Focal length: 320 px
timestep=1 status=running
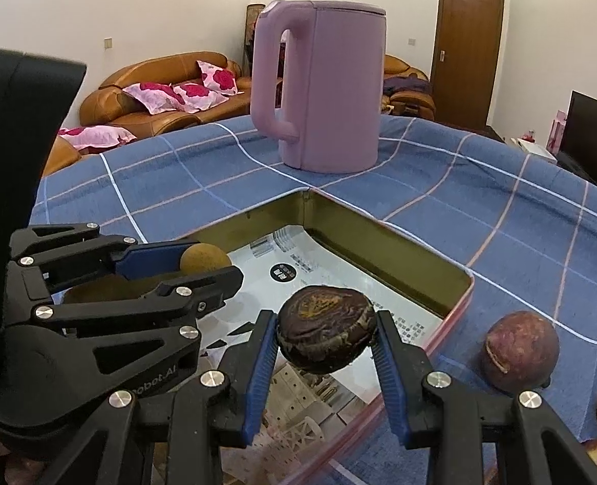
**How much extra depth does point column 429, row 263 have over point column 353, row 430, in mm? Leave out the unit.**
83

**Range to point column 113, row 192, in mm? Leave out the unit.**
313

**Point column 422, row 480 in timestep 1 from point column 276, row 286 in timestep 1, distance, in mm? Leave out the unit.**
157

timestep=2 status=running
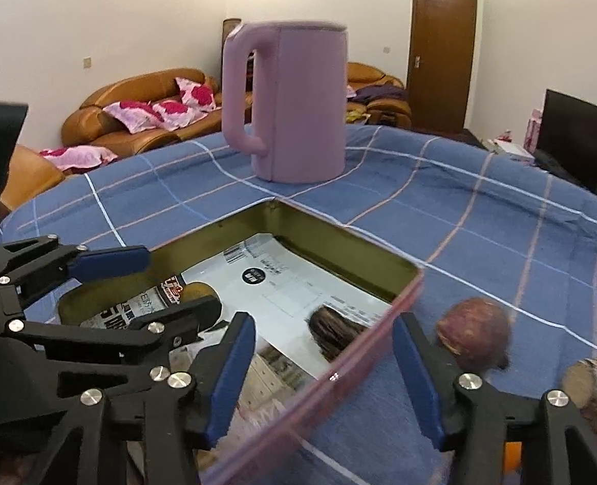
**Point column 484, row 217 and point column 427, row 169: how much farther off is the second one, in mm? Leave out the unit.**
67

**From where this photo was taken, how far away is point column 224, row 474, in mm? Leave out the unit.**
94

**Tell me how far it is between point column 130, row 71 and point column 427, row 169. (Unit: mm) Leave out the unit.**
3153

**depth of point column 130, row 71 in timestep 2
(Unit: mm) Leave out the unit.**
2427

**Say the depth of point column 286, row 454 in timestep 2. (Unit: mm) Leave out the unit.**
132

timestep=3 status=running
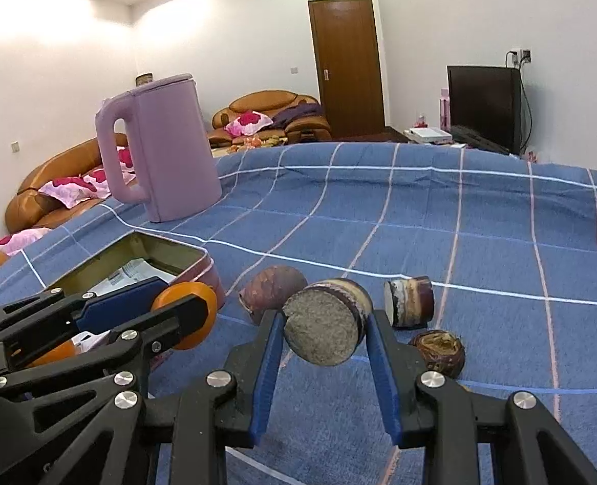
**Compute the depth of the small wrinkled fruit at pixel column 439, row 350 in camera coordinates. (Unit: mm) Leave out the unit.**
161

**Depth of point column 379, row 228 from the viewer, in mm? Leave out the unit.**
336

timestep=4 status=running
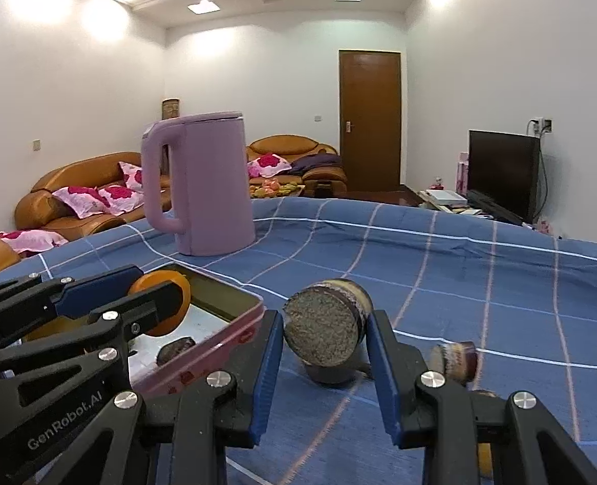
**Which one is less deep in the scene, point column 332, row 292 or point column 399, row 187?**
point column 332, row 292

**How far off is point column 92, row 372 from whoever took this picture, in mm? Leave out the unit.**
75

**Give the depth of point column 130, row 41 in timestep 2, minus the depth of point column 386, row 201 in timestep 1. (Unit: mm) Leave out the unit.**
1967

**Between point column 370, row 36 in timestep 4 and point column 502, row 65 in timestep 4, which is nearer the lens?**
point column 502, row 65 in timestep 4

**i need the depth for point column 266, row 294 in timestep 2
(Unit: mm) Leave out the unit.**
236

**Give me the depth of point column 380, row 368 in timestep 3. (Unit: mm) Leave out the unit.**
87

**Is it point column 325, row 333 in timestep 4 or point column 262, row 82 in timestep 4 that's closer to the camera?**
point column 325, row 333 in timestep 4

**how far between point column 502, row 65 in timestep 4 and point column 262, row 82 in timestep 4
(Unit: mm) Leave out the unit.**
3294

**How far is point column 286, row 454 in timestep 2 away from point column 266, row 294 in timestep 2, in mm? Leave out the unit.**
124

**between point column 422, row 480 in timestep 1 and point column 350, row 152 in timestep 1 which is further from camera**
point column 350, row 152 in timestep 1

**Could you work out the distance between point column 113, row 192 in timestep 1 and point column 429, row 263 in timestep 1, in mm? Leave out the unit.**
329

